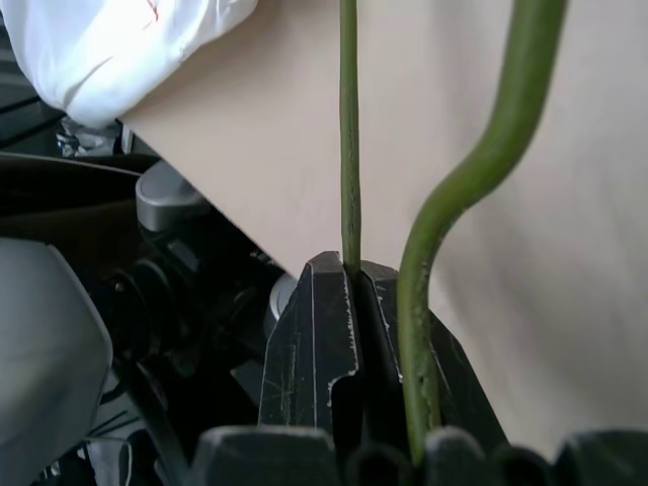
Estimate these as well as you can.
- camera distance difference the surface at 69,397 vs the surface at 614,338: 12 centimetres.
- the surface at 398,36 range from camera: 13 centimetres.
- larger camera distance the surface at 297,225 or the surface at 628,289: The surface at 297,225.
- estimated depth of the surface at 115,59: 22 centimetres.
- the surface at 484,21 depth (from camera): 11 centimetres.
